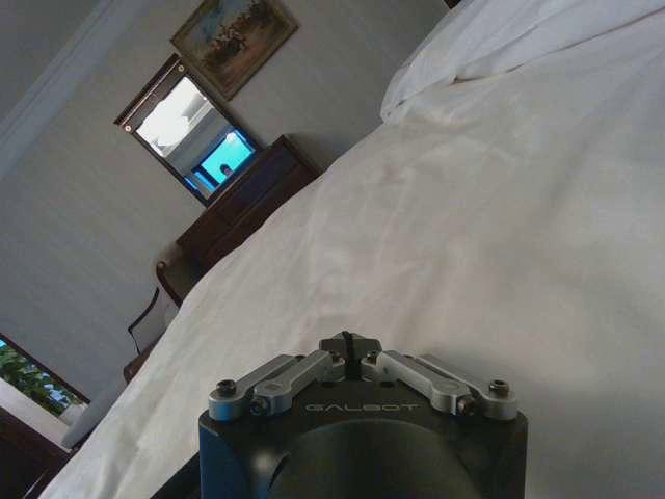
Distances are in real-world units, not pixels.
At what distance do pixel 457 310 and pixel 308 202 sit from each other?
82.2 cm

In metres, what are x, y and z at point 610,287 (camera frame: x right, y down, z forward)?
(0.122, 0.015, 0.175)

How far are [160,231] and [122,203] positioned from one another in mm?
392

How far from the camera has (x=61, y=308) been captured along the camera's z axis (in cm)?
374.1

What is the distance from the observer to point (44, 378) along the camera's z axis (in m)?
4.87

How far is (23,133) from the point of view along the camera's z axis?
10.701 ft

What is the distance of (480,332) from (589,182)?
0.11 meters

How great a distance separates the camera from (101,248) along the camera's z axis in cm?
359.2

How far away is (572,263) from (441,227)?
0.17 m

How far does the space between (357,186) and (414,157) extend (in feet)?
0.40

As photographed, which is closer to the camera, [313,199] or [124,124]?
[313,199]

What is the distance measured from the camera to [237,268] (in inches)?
41.48

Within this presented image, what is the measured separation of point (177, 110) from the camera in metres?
3.25

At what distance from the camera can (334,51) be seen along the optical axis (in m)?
3.18

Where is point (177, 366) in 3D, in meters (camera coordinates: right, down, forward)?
(-0.252, 0.189, 0.679)

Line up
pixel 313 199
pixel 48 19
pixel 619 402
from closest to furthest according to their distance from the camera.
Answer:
pixel 619 402 < pixel 313 199 < pixel 48 19

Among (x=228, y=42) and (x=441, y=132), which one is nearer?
(x=441, y=132)

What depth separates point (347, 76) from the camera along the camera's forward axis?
3230 millimetres

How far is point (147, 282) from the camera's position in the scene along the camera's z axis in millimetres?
3685

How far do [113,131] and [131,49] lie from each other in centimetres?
65.3

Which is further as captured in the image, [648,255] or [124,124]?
[124,124]

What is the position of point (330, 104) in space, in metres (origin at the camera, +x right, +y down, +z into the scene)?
(0.023, -1.203, 3.290)

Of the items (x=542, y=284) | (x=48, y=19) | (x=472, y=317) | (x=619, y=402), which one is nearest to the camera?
(x=619, y=402)
